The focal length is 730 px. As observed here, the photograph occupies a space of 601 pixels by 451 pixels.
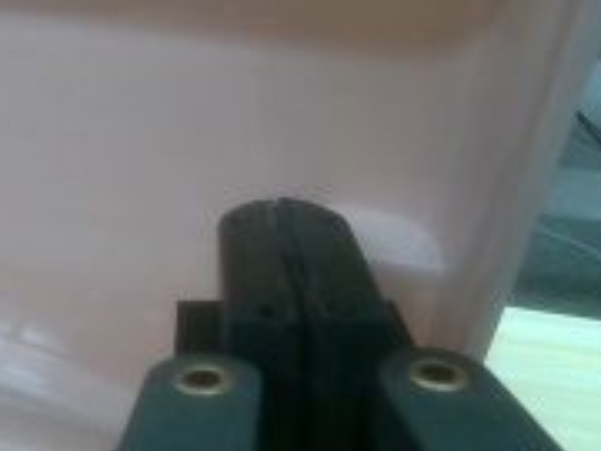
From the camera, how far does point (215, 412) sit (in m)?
0.066

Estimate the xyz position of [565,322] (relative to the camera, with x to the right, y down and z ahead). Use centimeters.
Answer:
(14.2, 5.2, 41.5)

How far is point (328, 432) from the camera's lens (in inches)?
3.14

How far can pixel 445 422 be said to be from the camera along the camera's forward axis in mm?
66

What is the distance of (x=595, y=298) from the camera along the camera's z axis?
1.367 meters

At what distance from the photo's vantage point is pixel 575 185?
1662 mm

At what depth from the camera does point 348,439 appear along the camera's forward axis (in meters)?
0.080

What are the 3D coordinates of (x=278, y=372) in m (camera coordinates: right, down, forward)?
(-0.003, 0.016, 0.081)

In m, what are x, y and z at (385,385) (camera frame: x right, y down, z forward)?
(0.008, 0.015, 0.071)

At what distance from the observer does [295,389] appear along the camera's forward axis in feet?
0.266

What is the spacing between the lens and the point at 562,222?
1.554 metres

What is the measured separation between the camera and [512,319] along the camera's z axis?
1.360 feet
